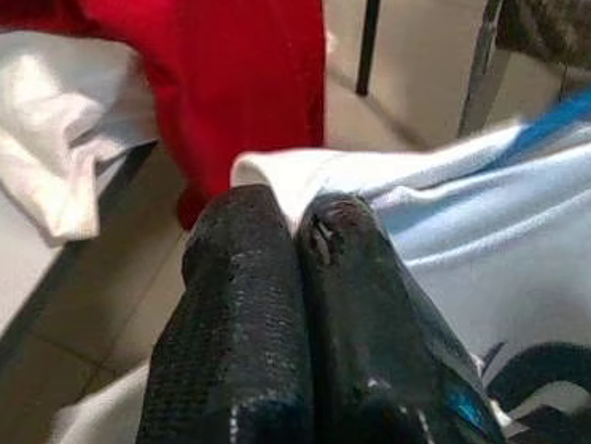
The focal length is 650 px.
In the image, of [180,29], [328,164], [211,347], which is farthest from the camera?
[180,29]

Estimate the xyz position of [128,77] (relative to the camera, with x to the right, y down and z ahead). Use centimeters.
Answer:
(-7.6, -6.5, 28.5)

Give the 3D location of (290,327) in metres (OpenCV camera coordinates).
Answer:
(-0.001, 0.010, 0.065)

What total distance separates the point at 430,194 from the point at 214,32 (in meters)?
0.223

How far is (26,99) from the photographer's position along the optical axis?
286 mm

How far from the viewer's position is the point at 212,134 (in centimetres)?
32.5

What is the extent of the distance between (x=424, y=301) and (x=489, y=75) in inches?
41.06

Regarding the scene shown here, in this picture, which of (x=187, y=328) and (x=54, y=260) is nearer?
(x=187, y=328)

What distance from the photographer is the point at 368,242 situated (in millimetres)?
77

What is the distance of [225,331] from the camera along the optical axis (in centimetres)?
6.3

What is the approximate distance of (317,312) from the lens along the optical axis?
0.229ft

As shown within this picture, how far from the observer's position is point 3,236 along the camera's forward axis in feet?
0.921

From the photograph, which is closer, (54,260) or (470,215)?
(470,215)

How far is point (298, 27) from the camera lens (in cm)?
36.7

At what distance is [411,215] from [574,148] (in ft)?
0.110

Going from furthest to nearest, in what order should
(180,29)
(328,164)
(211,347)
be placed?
(180,29), (328,164), (211,347)

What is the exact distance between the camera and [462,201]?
0.110 m

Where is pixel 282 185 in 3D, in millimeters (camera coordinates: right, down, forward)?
(-2, -5, 91)

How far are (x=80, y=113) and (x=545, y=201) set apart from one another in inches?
8.60

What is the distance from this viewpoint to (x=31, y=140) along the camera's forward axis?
0.285 meters

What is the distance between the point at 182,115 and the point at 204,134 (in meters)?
0.030

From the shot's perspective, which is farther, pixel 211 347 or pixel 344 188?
pixel 344 188
